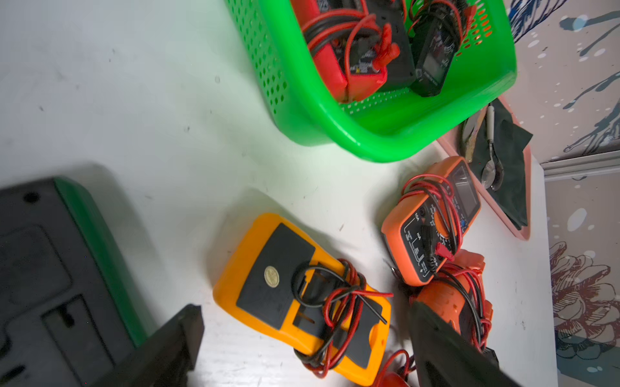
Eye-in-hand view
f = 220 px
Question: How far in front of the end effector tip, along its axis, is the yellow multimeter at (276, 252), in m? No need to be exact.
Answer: about 0.05m

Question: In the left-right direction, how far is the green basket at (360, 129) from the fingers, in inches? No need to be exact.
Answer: 1in to the right

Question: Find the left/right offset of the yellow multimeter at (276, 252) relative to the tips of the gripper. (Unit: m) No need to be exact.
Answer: 0.02m to the left

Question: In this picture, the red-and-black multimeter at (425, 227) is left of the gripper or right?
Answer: right

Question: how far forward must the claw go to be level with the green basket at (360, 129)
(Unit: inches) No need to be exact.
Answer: about 2in

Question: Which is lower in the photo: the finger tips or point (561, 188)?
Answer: the finger tips

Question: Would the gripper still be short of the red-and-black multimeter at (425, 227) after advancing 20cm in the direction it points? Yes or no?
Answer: no

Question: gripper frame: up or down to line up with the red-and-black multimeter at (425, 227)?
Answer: down

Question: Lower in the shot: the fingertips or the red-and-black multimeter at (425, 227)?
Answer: the fingertips

